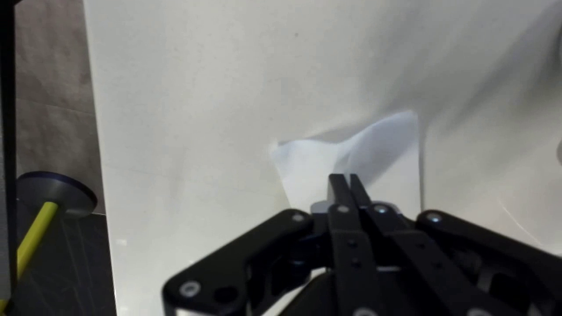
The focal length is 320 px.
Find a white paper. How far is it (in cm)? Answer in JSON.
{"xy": [305, 171], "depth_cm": 19.4}
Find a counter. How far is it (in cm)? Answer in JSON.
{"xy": [175, 110], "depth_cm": 16.2}
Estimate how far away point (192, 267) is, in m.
0.09
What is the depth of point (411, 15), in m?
0.13
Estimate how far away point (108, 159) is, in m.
0.19
